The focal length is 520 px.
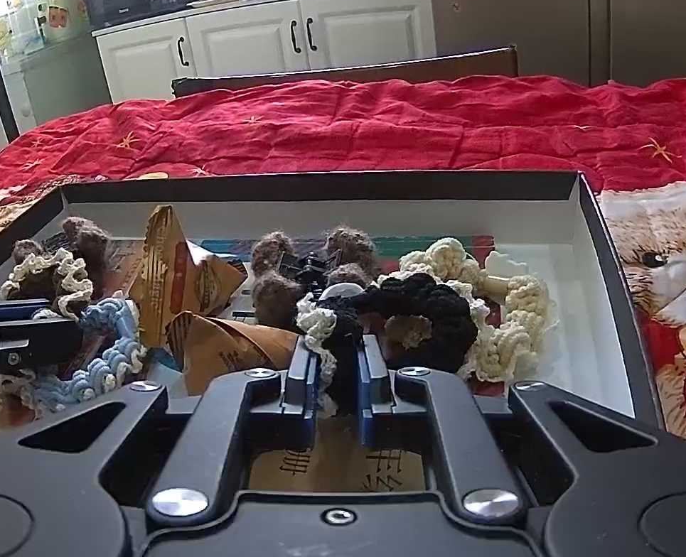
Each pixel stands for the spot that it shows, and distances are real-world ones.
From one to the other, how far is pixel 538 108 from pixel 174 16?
167.2cm

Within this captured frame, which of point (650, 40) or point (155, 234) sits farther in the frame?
point (650, 40)

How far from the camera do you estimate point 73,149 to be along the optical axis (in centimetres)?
48.0

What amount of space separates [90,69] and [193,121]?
1877 millimetres

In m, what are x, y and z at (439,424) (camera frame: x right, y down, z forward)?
(0.015, 0.023, 0.078)

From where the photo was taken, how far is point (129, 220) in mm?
306

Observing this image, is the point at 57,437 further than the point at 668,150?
No

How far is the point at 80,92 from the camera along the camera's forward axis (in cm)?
195.1

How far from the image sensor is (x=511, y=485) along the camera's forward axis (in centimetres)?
6.2

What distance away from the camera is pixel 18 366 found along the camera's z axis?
0.171 m

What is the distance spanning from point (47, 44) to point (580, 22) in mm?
1912

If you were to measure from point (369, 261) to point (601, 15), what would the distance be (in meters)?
1.198

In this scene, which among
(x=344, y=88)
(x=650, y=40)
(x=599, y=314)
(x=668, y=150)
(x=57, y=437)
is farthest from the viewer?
(x=650, y=40)

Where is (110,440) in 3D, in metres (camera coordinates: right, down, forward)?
(-0.034, 0.024, 0.070)

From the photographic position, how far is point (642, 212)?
26.2cm

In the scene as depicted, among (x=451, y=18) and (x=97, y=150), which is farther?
(x=451, y=18)

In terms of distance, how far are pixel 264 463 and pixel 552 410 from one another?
112 millimetres

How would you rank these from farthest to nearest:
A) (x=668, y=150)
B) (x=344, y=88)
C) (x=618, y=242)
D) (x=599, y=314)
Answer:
(x=344, y=88) > (x=668, y=150) > (x=618, y=242) > (x=599, y=314)

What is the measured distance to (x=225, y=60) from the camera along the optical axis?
172.9cm

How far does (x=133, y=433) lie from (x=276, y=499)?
0.027m

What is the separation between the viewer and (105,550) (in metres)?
0.047

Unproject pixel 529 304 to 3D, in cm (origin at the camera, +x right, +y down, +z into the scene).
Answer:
(7.0, 1.1, 19.1)

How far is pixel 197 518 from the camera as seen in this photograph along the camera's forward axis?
55 millimetres
